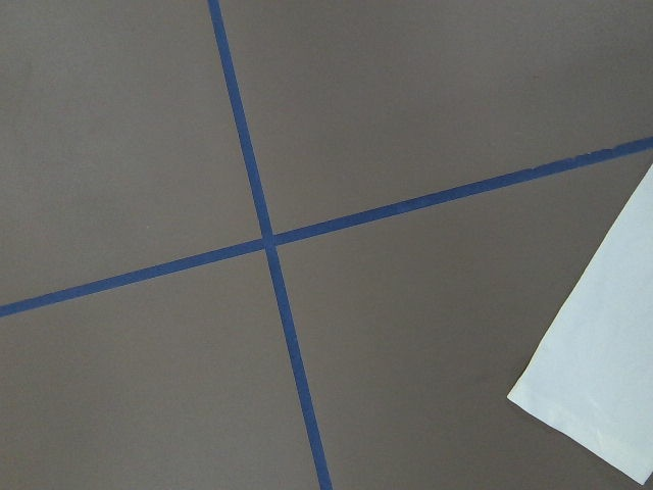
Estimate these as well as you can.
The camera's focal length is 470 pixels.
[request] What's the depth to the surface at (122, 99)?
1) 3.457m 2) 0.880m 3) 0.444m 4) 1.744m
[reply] 3
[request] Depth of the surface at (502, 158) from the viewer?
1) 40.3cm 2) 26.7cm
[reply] 1
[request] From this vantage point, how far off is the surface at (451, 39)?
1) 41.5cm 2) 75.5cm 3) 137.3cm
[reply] 1
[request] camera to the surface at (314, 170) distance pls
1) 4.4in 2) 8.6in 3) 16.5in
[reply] 3
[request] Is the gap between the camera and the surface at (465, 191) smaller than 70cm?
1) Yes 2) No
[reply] 1
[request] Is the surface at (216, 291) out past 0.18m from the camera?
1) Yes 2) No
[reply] 1
